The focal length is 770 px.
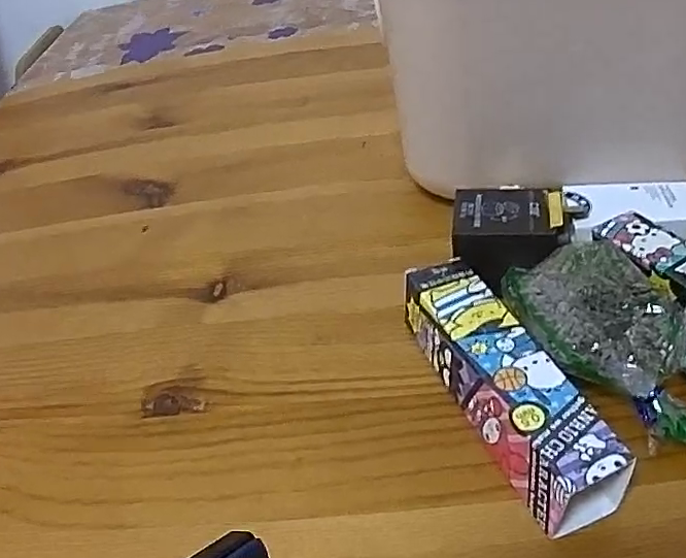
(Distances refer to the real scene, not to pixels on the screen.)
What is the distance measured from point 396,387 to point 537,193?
9.8 cm

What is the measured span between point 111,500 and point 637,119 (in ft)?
0.842

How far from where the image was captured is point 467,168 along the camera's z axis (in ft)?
1.090

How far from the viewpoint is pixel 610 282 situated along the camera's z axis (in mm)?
256

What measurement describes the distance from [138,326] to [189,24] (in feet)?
1.330

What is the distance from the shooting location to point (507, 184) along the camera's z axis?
0.334 meters

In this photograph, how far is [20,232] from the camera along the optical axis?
40.7 cm

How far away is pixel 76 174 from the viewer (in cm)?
44.8

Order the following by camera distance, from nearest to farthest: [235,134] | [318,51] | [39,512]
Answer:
1. [39,512]
2. [235,134]
3. [318,51]

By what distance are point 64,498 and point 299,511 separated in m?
0.090

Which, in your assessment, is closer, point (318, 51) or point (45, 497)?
point (45, 497)

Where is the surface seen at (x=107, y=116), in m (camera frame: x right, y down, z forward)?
(-0.167, -0.113, 0.511)

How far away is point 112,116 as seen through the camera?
1.673ft

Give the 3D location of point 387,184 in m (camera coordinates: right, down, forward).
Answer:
(0.021, -0.047, 0.380)

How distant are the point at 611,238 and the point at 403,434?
11.2 cm

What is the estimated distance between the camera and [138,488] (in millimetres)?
255

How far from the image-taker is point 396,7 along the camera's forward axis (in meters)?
0.299

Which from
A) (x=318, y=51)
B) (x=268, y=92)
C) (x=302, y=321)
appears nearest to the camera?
(x=302, y=321)

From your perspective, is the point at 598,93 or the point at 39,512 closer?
the point at 39,512

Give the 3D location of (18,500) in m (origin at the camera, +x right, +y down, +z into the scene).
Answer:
(-0.124, 0.076, 0.258)

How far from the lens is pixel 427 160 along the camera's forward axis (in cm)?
34.0

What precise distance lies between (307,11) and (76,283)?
357 millimetres
